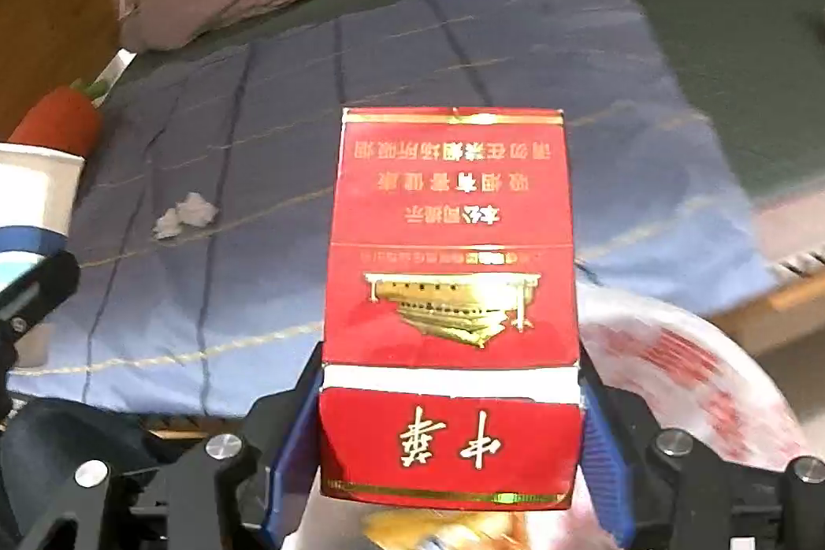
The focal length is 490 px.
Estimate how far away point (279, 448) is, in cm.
7.4
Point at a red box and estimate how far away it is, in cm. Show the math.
Position in the image: (448, 305)
Endpoints: (325, 308), (575, 308)
Span in pixels = 575 - 325 = 250 px
Physical span: about 5.4 cm
Distance from the camera = focal length * physical span / span in pixels = 490 * 5.4 / 250 = 10.6 cm
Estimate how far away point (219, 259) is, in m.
0.448
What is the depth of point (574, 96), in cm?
50.1
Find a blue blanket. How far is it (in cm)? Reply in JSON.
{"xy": [207, 319], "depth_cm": 40.0}
